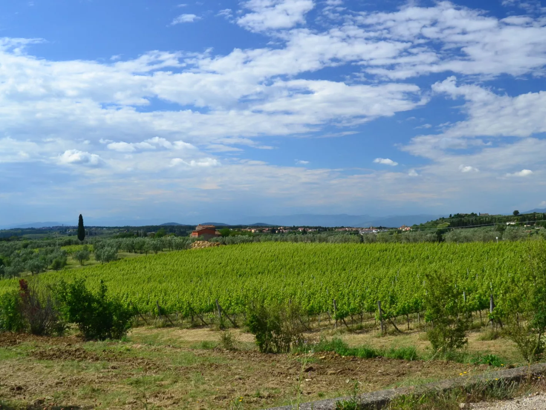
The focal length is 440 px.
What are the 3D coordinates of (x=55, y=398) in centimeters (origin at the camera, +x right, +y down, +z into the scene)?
(-341, 304, 683)

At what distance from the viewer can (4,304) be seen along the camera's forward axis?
17394mm

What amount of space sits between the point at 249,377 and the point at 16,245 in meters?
73.7

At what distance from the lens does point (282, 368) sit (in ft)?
27.6

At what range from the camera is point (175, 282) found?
3131 cm

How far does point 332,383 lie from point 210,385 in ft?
6.53

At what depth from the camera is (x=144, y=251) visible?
61.6 meters

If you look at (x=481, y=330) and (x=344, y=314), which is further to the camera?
(x=344, y=314)

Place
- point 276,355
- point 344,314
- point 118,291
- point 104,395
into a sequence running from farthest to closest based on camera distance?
point 118,291, point 344,314, point 276,355, point 104,395

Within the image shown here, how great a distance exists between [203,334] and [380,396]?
15758 mm

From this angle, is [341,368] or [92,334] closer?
[341,368]

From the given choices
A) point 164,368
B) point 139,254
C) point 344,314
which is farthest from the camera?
point 139,254

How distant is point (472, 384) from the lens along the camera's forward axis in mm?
4961

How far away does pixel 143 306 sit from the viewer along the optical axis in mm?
23986

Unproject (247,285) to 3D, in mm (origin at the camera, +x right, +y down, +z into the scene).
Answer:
(-1524, 4797, 25899)

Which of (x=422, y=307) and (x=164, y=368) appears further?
(x=422, y=307)

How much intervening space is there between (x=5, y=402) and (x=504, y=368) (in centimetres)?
738

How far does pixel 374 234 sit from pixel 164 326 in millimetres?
36861

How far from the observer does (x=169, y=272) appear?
36527 millimetres

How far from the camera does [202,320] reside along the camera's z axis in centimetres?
2167

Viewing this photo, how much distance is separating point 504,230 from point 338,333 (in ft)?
112

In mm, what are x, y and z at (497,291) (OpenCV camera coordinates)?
(8711, 3332, 16908)

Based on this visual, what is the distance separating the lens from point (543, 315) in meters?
7.90
